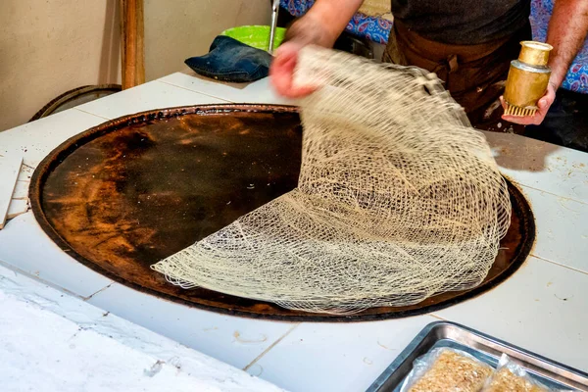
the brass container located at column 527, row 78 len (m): 0.11
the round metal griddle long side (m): 0.75
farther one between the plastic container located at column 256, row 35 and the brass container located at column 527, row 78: plastic container
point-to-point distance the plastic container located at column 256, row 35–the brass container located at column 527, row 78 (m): 1.11
